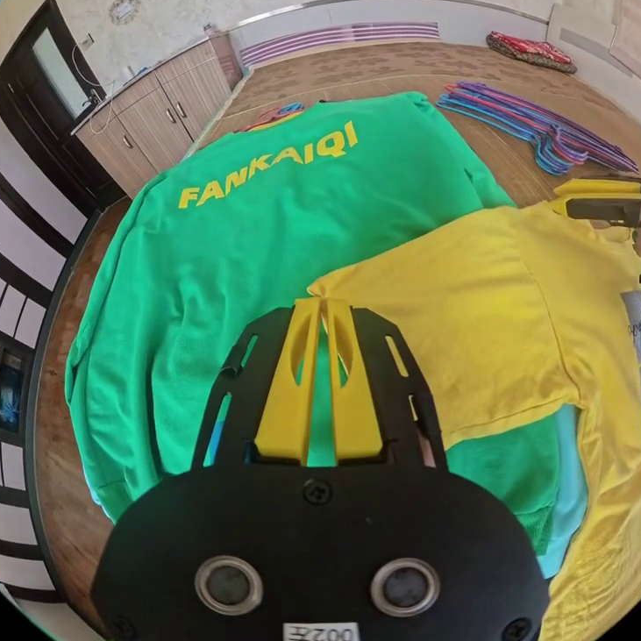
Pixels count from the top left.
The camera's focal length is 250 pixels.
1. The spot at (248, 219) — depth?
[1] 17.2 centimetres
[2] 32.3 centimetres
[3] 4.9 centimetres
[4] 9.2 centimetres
2
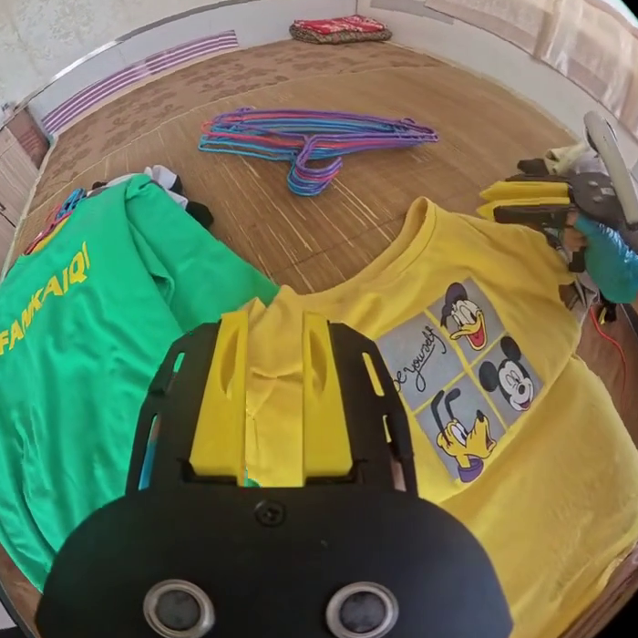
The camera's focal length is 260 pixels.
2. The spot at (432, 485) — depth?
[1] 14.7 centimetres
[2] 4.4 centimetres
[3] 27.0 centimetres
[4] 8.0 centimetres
3
